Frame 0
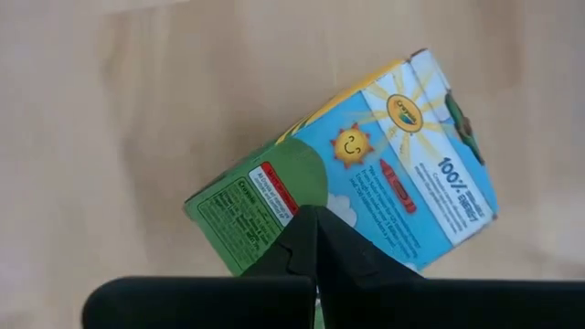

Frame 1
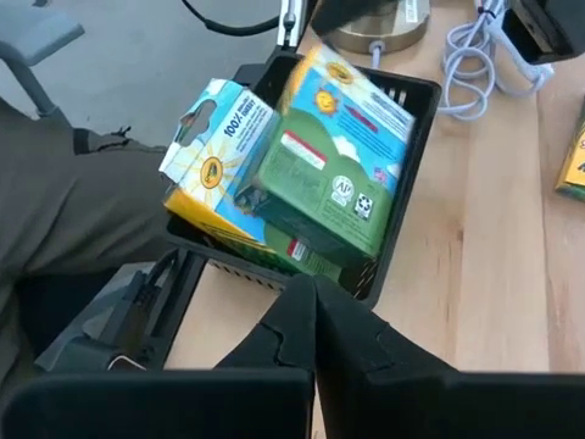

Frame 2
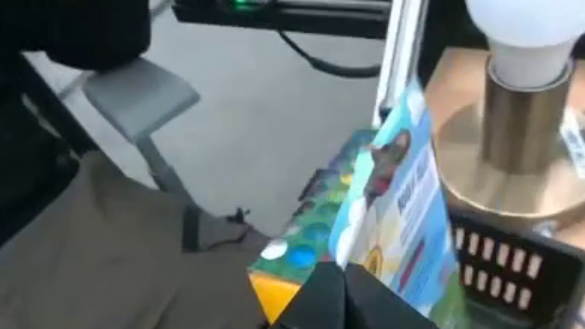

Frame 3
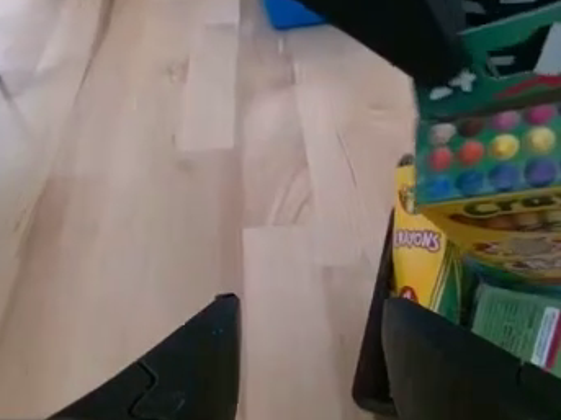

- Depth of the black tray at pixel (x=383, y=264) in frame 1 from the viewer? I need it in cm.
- The black tray at pixel (x=383, y=264) in frame 1 sits about 18.7 cm away.
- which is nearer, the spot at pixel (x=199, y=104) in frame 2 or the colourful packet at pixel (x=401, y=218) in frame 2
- The colourful packet at pixel (x=401, y=218) in frame 2 is in front.
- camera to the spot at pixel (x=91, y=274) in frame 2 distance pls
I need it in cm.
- It's 56.7 cm away.
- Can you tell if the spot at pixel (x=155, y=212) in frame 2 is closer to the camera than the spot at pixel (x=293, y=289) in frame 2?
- no
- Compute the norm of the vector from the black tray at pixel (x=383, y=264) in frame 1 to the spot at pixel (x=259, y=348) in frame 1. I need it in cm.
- About 13.1 cm.
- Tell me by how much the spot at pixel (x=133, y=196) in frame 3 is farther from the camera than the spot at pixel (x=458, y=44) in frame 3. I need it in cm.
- That's about 22.5 cm.
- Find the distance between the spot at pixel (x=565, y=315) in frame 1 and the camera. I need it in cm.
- The camera is 21.8 cm from the spot at pixel (x=565, y=315) in frame 1.
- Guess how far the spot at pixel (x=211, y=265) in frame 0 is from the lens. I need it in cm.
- About 12.7 cm from the camera.
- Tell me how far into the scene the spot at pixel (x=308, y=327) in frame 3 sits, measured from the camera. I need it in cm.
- The camera is 28.5 cm from the spot at pixel (x=308, y=327) in frame 3.
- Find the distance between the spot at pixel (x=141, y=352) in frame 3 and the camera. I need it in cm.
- Looks like 27.7 cm.
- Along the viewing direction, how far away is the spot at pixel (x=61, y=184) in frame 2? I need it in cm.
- It's about 67.4 cm away.
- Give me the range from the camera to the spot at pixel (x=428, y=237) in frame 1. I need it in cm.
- I'd estimate 24.8 cm.
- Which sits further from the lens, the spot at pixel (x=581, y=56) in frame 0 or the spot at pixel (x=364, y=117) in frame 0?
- The more distant is the spot at pixel (x=581, y=56) in frame 0.
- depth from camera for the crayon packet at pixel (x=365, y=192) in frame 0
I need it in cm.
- Roughly 11.1 cm.
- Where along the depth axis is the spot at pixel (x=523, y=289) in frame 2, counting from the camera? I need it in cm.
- 22.1 cm or so.
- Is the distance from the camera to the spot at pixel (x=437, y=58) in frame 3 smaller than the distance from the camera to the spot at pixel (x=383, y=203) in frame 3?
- yes
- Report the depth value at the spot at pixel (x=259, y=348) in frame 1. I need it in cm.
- I'd say 6.5 cm.
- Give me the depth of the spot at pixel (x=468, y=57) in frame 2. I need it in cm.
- The depth is 37.2 cm.
